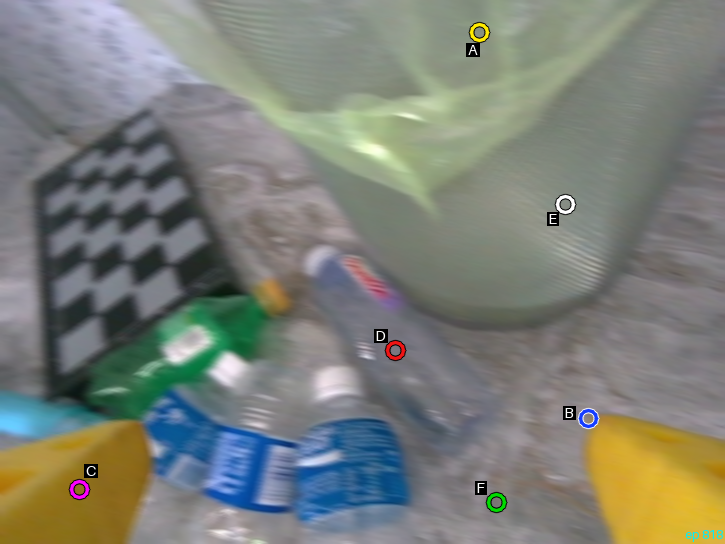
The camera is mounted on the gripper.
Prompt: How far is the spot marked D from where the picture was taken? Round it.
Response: 28cm.

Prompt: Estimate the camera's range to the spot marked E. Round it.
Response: 18cm.

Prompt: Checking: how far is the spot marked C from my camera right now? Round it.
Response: 7cm.

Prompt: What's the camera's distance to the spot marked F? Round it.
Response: 26cm.

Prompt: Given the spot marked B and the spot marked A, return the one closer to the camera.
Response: The spot marked A.

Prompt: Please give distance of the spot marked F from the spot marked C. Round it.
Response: 25cm.

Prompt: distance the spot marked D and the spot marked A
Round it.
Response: 21cm.

